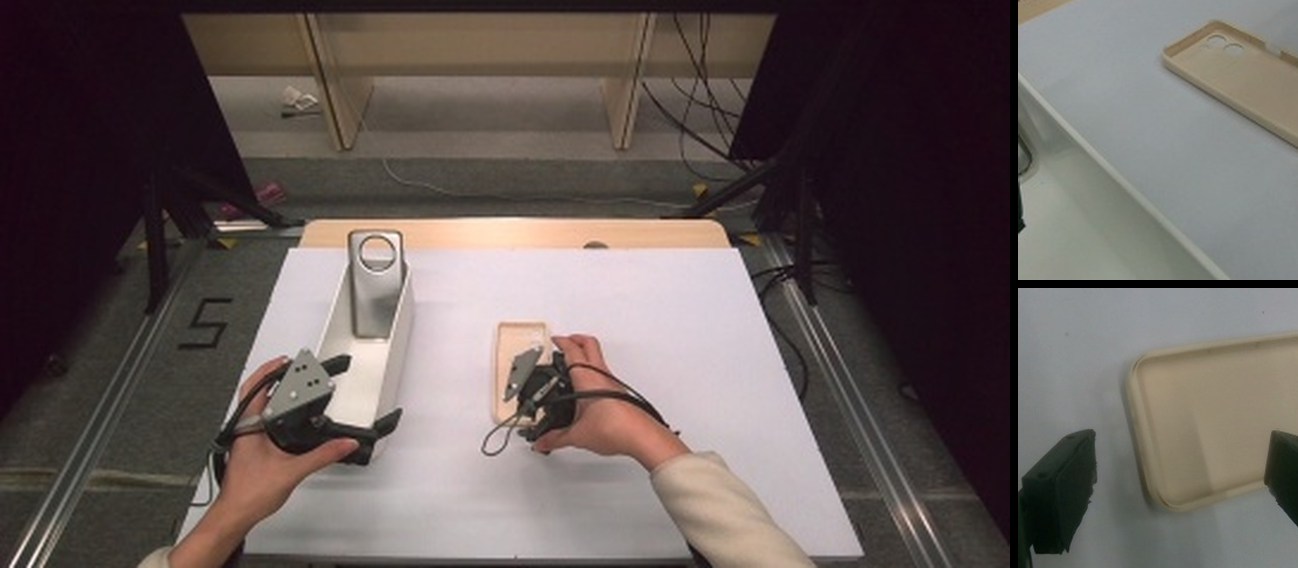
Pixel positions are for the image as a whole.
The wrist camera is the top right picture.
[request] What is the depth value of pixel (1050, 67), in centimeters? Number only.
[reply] 35.4
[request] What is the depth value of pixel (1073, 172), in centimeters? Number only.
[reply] 19.9
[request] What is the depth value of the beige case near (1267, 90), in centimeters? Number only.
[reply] 30.7
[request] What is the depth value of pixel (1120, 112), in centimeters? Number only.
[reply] 30.3
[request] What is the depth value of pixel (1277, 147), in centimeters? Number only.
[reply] 26.7
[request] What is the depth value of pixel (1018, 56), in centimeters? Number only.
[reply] 37.0
